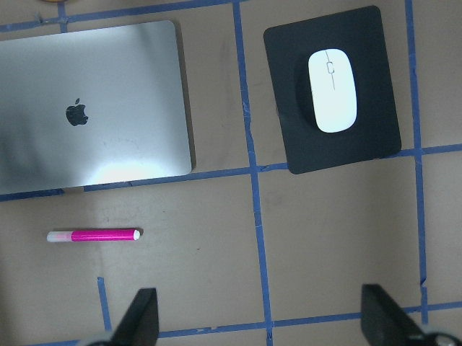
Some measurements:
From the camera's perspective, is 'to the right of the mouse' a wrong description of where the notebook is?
yes
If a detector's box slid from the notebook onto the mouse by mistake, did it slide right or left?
right
